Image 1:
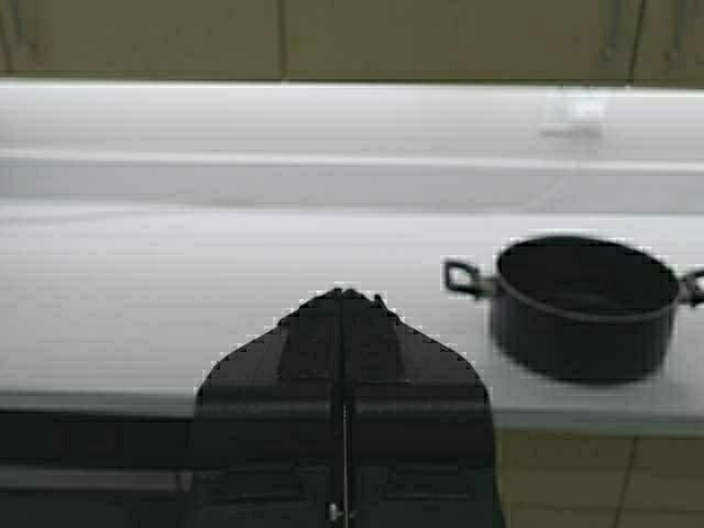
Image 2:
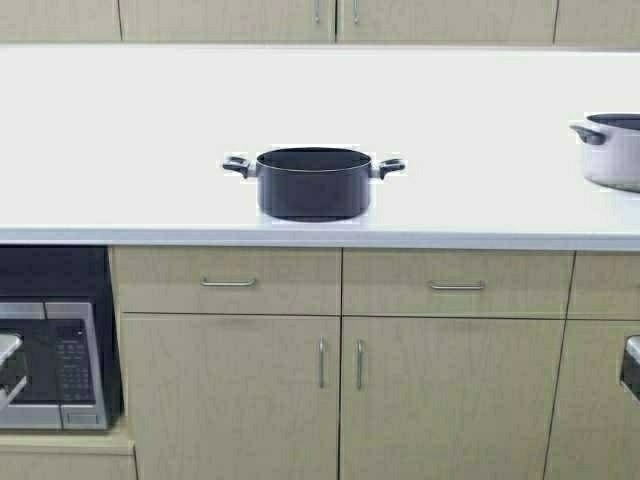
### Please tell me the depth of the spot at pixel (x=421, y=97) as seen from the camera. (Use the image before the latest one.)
About 1.15 m.

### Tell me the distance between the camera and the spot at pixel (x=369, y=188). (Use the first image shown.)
About 1.22 m.

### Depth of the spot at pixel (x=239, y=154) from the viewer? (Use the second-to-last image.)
About 1.21 m.

